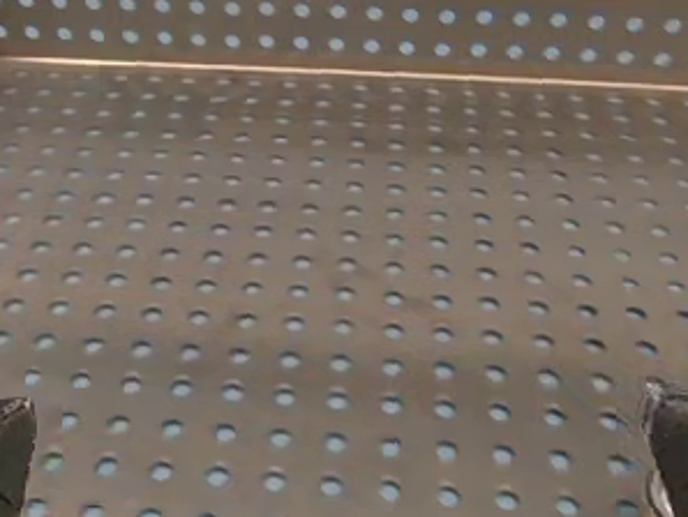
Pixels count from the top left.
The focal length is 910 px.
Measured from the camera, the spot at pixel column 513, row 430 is 27.9 cm away.
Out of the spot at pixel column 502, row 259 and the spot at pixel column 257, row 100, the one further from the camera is the spot at pixel column 257, row 100.
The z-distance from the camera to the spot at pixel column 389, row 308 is 31.7 cm.
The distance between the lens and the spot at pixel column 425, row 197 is 36.8 cm.
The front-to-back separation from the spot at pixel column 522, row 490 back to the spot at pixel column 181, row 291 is 5.5 cm.
